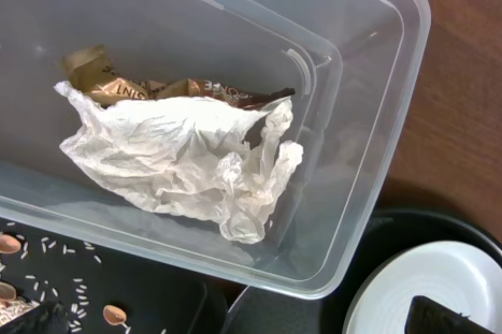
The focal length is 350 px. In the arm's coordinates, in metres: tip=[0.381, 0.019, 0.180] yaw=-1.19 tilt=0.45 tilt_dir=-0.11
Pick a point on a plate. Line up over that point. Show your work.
Plate: at (444, 270)
Going straight down, the gripper lands at: (189, 224)
Error right in the image ≈ 0.246 m
Error up in the image ≈ -0.053 m
Image right, in the arm's axes = (cos(yaw), sin(yaw)) = (cos(-1.19), sin(-1.19)) = (0.372, -0.928)
Image up, in the arm's axes = (-sin(yaw), cos(yaw)) = (0.928, 0.372)
Move = error right * image right + error up * image up = 0.246 * (0.372, -0.928) + (-0.053) * (0.928, 0.372) = (0.042, -0.248) m
Target = tip + move = (0.381, 0.019) + (0.042, -0.248) = (0.423, -0.229) m
Distance to move = sqrt(0.042^2 + (-0.248)^2) = 0.252 m
Already lined up (within 0.02 m)? 0.252 >= 0.02, so no
